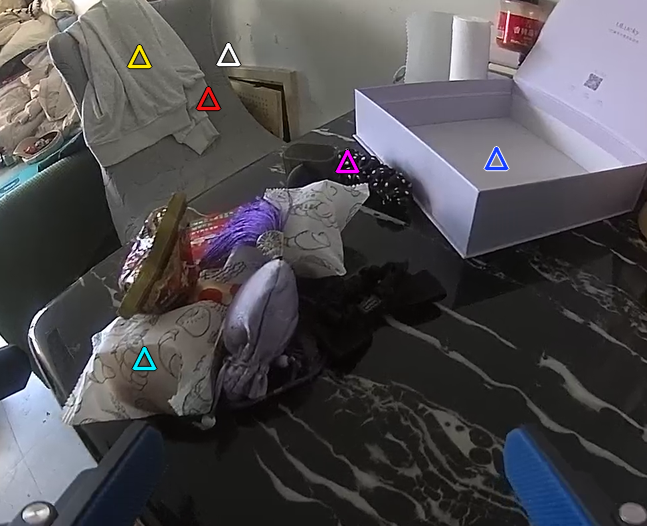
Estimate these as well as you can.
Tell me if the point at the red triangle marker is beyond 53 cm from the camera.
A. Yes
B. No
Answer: A
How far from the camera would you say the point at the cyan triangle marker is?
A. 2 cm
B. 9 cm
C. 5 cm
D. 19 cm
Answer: D
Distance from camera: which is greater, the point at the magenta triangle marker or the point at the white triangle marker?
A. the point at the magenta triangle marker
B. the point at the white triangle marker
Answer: B
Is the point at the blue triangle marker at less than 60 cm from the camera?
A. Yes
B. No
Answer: A
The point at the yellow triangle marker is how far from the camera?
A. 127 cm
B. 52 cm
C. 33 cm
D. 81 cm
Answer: D
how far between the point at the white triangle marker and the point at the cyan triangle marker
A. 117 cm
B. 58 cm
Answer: A
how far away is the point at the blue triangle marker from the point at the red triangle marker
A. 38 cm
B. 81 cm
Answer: B
